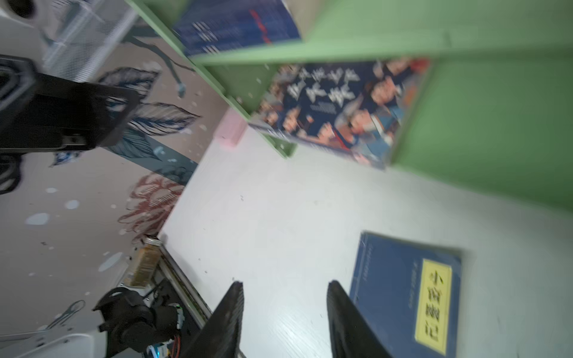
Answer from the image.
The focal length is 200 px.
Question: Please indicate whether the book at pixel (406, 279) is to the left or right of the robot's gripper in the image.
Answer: Right

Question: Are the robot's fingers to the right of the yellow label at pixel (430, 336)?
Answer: No

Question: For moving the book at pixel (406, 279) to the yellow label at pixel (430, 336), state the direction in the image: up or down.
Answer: Down

